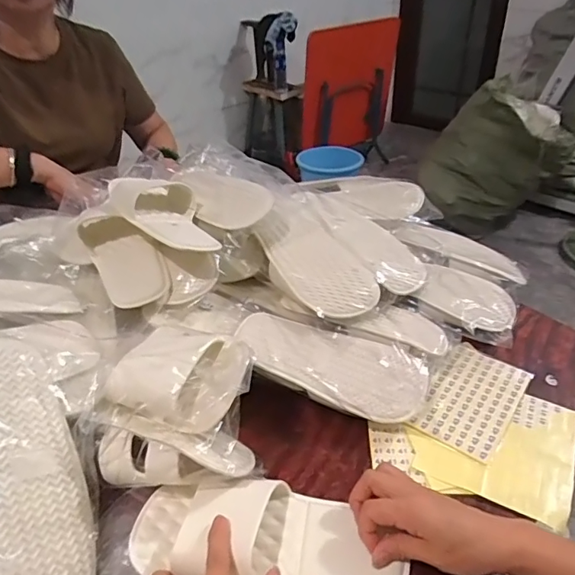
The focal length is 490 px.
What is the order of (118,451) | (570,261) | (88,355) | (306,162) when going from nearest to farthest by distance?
(118,451)
(88,355)
(570,261)
(306,162)

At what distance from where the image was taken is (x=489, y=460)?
54.0 centimetres

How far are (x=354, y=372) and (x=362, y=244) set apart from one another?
0.230 metres

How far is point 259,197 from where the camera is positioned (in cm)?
69.5

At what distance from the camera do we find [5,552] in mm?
378

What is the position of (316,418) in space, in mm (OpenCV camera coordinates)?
(35, 160, 596)

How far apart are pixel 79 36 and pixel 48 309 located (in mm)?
749

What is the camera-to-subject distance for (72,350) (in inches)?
21.40

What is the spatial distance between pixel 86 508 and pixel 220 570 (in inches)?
5.93

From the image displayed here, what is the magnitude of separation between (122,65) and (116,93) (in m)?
0.086

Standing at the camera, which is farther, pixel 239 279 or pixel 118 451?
pixel 239 279

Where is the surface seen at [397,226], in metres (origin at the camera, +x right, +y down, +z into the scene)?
(0.183, -0.102, 0.809)

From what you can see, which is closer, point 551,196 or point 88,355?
point 88,355

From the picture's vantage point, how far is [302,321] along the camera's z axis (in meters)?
0.651

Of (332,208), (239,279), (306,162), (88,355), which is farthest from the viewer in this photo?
(306,162)

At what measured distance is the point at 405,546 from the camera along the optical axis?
0.434 m

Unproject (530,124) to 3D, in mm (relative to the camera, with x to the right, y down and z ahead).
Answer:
(1034, -693, 2069)

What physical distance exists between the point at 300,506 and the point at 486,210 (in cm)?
202.1

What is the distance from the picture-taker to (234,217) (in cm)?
67.0

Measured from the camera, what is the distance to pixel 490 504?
50.2cm

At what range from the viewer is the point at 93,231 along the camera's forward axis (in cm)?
70.6

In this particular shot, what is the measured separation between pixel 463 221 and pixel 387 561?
2.035 meters

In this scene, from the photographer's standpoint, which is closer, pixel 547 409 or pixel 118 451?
pixel 118 451
